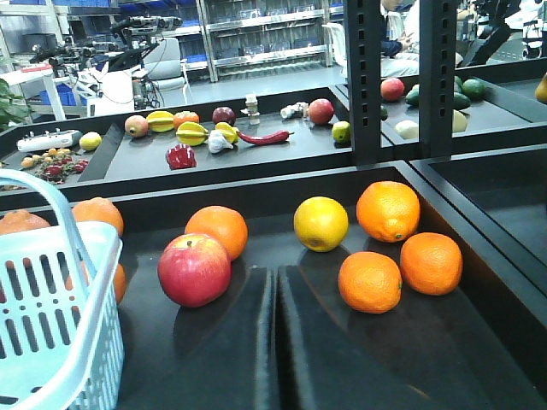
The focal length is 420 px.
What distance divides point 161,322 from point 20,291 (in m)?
0.17

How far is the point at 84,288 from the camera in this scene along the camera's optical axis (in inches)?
14.30

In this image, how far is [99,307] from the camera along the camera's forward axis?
0.34 metres

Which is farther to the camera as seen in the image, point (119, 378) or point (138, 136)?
point (138, 136)

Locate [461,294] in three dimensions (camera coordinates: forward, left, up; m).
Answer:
(0.524, -0.234, -0.124)

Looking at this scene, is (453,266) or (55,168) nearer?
(453,266)

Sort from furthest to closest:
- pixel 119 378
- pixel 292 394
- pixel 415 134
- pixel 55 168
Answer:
pixel 55 168
pixel 415 134
pixel 119 378
pixel 292 394

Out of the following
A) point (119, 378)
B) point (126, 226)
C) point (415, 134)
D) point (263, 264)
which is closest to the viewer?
point (119, 378)

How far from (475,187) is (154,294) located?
582 mm

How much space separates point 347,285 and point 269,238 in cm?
24.4

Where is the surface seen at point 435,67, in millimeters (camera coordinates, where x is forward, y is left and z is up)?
(723, -278, 215)

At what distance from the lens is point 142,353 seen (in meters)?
0.50

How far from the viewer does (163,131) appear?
150.4 cm

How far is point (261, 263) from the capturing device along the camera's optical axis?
646 millimetres

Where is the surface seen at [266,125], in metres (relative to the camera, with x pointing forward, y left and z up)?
(1.387, 0.017, 0.221)

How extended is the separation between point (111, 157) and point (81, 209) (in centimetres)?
58.1

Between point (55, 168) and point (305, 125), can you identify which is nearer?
point (55, 168)

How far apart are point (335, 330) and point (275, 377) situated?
0.057 feet

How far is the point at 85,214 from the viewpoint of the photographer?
2.330ft

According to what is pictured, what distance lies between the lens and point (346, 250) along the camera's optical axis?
0.65m

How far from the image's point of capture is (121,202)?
0.78 m

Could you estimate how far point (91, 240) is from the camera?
46.5cm

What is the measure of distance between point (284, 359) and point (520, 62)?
5.487 feet
